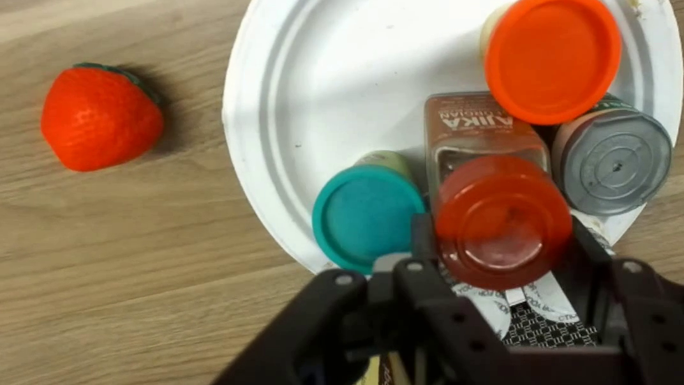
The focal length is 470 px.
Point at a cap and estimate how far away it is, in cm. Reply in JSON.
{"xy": [554, 48], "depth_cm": 17.8}
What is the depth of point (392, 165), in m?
0.215
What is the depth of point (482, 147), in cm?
16.4
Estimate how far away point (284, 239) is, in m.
0.248
